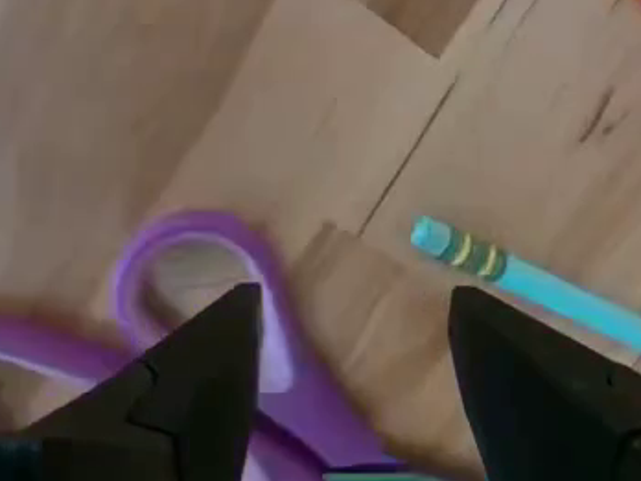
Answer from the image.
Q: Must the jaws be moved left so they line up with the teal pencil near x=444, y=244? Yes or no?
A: no
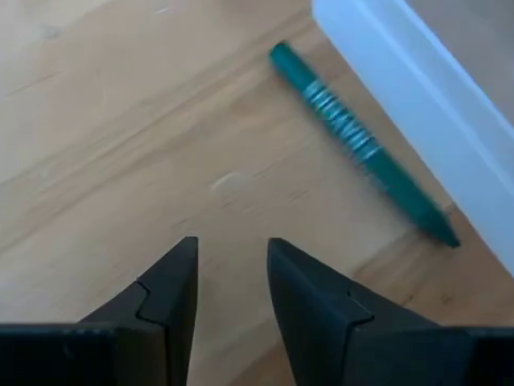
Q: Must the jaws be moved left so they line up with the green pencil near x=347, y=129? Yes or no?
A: no
